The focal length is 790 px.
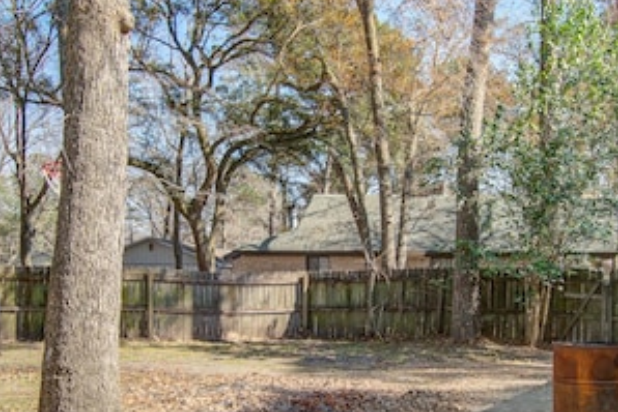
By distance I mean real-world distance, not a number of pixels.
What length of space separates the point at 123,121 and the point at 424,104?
21.3m

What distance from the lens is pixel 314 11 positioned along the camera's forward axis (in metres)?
21.7

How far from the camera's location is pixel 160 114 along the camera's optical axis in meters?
25.6

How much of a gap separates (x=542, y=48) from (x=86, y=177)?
12967 millimetres

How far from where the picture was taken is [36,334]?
1870 centimetres

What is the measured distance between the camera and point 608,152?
15244 millimetres

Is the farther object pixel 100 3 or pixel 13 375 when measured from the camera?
pixel 13 375

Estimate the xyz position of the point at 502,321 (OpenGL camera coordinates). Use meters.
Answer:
(4.43, -2.67, -17.96)

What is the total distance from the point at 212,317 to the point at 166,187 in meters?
4.44

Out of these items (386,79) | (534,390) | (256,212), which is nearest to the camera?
(534,390)

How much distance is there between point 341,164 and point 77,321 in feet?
74.0

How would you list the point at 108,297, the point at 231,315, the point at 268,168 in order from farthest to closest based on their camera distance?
the point at 268,168
the point at 231,315
the point at 108,297

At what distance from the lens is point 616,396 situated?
6.76 m

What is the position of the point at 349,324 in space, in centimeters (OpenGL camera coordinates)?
(102, -302, -1998)

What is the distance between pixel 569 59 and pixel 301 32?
924cm

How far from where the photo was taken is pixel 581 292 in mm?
16857

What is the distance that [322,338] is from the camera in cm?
2013

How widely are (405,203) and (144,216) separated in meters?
34.7

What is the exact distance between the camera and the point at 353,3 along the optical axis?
2294 centimetres

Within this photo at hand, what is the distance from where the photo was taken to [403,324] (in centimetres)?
1921

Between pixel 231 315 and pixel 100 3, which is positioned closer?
pixel 100 3

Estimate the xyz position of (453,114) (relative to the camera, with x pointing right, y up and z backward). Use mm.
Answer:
(4596, 2868, -25643)
